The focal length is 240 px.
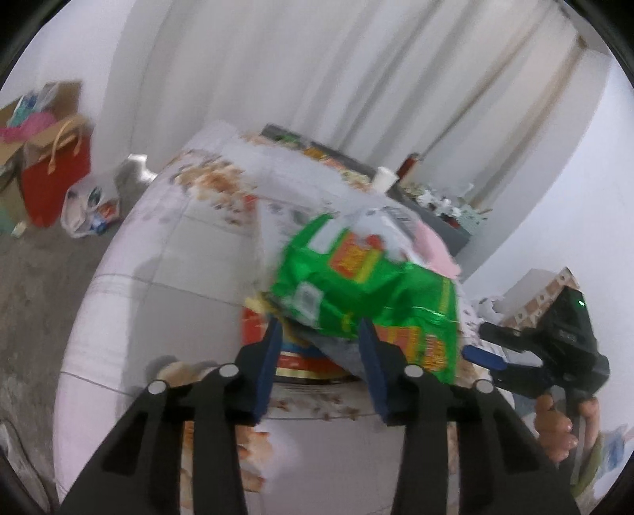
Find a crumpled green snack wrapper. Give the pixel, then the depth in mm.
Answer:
(369, 289), 243 mm

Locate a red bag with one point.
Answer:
(56,178)

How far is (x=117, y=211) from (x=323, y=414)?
93.9 centimetres

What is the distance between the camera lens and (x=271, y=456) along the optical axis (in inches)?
5.07

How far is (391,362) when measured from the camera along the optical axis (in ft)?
0.27

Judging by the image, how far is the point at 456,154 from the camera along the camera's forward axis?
1.11 m

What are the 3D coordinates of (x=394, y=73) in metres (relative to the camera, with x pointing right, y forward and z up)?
(0.316, 0.730, 0.794)

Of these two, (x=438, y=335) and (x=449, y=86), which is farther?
(x=449, y=86)

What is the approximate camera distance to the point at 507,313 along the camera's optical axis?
127.6 cm

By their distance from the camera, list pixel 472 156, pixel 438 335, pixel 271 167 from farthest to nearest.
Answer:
pixel 472 156 > pixel 271 167 > pixel 438 335

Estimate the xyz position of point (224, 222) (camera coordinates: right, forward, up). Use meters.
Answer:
(-0.106, 0.263, 0.052)

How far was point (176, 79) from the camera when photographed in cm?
65.8

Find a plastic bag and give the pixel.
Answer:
[87,206]

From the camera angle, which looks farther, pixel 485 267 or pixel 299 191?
pixel 485 267

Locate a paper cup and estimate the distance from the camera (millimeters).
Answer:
[382,178], 711 millimeters

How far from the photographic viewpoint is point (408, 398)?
6.8 centimetres

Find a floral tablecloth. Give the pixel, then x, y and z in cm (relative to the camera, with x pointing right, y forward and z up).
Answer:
(167, 254), at (-14.1, 19.8, 1.3)

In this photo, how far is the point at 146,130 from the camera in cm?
77.8

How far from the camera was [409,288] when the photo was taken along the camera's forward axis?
0.843 feet

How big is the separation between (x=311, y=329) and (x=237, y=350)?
0.200 ft

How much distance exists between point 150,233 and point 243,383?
0.676 feet

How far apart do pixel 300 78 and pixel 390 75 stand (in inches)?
14.66
